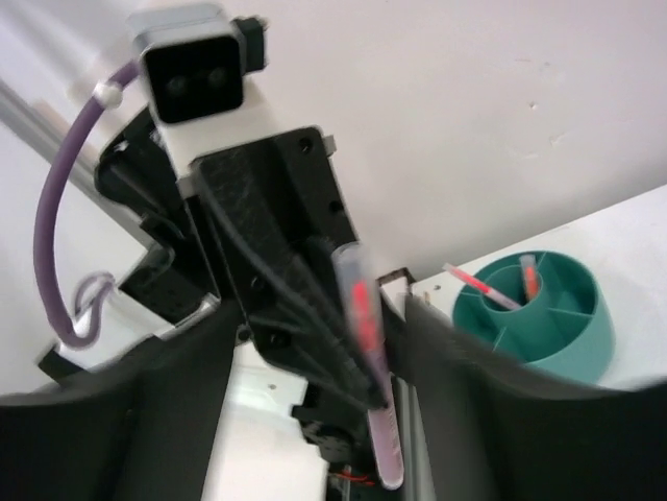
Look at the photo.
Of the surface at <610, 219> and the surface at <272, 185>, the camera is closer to the surface at <272, 185>.
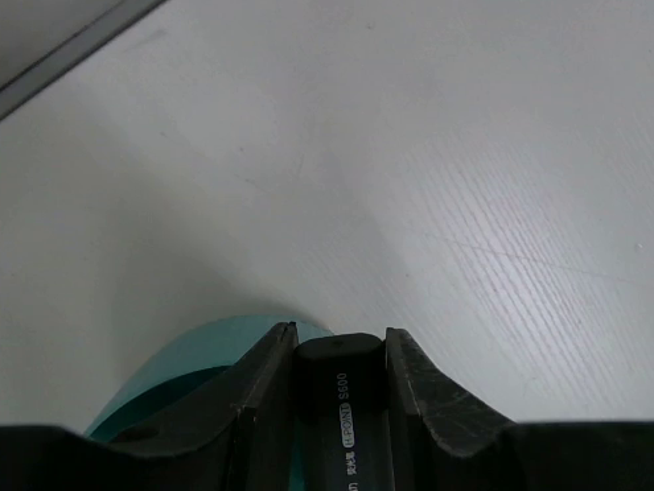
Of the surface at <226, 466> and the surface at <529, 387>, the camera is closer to the surface at <226, 466>.
